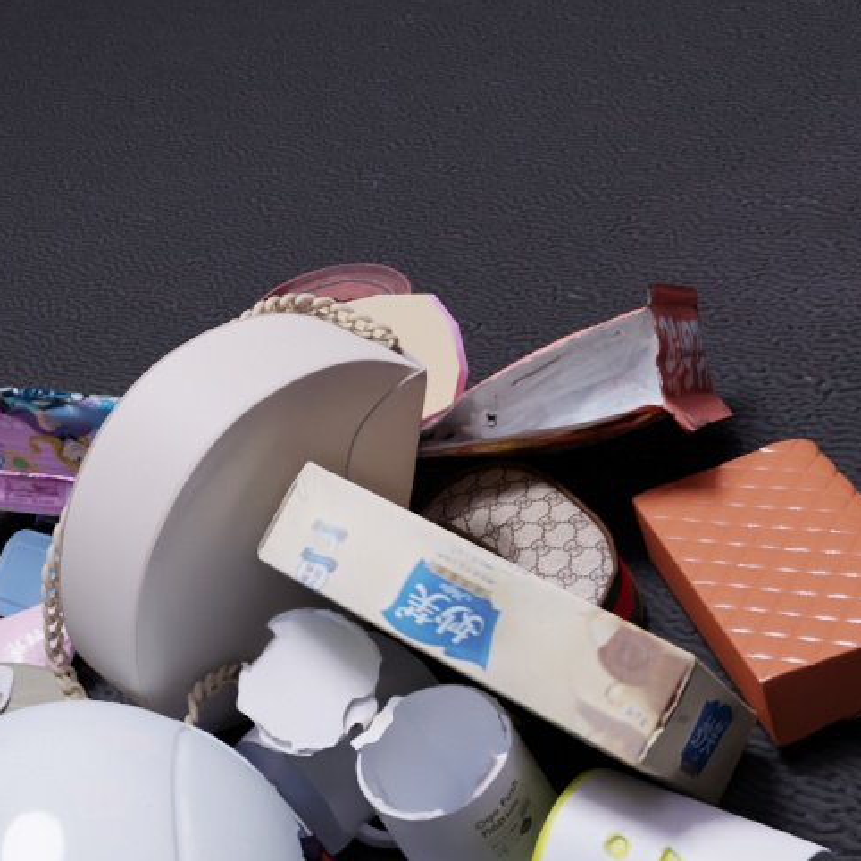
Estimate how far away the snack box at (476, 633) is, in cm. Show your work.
Edges: (275, 514), (742, 755)
Physical size ≈ 24.8 cm
Size in the image = √((742 − 275)² + (755 − 514)²) = 526 px
Focal length ≈ 1640 px
Depth = focal length × physical size / size in the image = 1640 × 24.8 / 526 = 77.3 cm
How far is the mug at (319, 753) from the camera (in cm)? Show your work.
Edges: (389, 638), (328, 850)
Physical size ≈ 11.2 cm
Size in the image = √((389 − 328)² + (850 − 638)²) = 221 px
Depth = focal length × physical size / size in the image = 1640 × 11.2 / 221 = 83.1 cm
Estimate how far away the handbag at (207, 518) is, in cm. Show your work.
Edges: (356, 331), (91, 671)
Physical size ≈ 22.1 cm
Size in the image = √((356 − 91)² + (671 − 331)²) = 431 px
Depth = focal length × physical size / size in the image = 1640 × 22.1 / 431 = 84.1 cm
